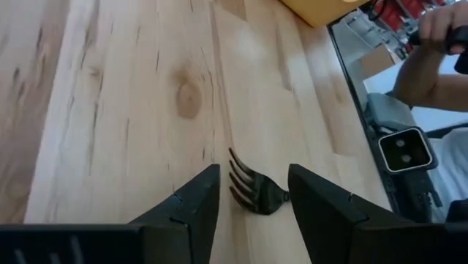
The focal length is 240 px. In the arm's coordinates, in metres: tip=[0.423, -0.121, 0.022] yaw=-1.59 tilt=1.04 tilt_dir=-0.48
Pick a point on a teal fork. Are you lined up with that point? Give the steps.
Teal fork: pixel (251, 192)
Spot straight below the gripper: (219, 192)
Gap right in the image ≈ 0.023 m
Gap up in the image ≈ 0.003 m
Image right, in the arm's axes = (cos(yaw), sin(yaw)) = (cos(-1.59), sin(-1.59)) = (-0.019, -1.000)
Image up, in the arm's axes = (-sin(yaw), cos(yaw)) = (1.000, -0.019)
Move = gap right · image right + gap up · image up = 0.023 · (-0.019, -1.000) + 0.003 · (1.000, -0.019) = (0.003, -0.023) m
New position = tip + move = (0.423, -0.121) + (0.003, -0.023) = (0.426, -0.144) m
Length of the move = √(0.003² + (-0.023)²) = 0.023 m
Lined up (within 0.02 m)? 0.023 ≥ 0.02, so no
